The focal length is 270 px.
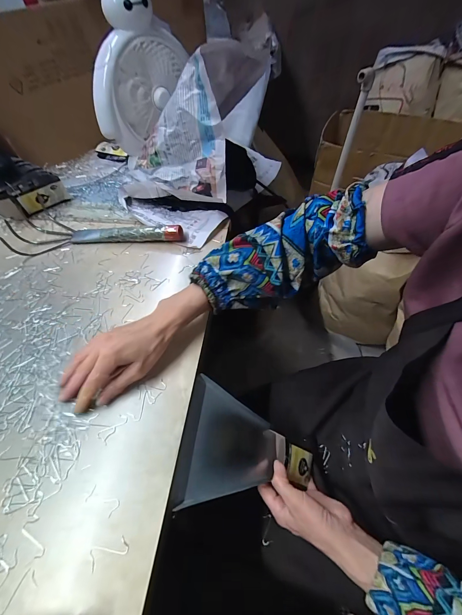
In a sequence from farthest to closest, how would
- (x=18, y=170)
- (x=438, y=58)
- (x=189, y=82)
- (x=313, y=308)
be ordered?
1. (x=438, y=58)
2. (x=313, y=308)
3. (x=18, y=170)
4. (x=189, y=82)

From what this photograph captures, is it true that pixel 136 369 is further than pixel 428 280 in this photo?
Yes

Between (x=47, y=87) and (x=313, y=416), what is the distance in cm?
87.3

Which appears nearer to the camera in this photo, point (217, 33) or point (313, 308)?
point (313, 308)

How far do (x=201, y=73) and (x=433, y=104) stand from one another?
1480 millimetres

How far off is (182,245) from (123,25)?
0.422m

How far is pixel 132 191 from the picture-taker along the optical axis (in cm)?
54.0

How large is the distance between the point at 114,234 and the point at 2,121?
392 mm

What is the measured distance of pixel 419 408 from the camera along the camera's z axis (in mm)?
282

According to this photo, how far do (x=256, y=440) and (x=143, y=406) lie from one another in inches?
6.94

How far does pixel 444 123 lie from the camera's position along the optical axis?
1109 millimetres

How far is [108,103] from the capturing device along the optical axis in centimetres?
52.0

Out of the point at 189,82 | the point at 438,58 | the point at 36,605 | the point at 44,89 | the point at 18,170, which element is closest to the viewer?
the point at 36,605

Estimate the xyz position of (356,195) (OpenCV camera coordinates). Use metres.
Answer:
(0.131, -0.117, 0.280)

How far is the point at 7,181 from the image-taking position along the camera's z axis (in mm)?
510

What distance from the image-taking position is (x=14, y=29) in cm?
50.9

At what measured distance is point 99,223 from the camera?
0.535m

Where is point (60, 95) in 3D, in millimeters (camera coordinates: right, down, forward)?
(-386, -480, 608)

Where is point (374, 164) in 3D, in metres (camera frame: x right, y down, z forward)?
(0.523, -0.523, 0.981)

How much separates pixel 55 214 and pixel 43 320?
267 millimetres

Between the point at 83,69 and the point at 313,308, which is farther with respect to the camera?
the point at 313,308

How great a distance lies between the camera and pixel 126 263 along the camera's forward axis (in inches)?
18.54

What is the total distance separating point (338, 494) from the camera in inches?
16.49
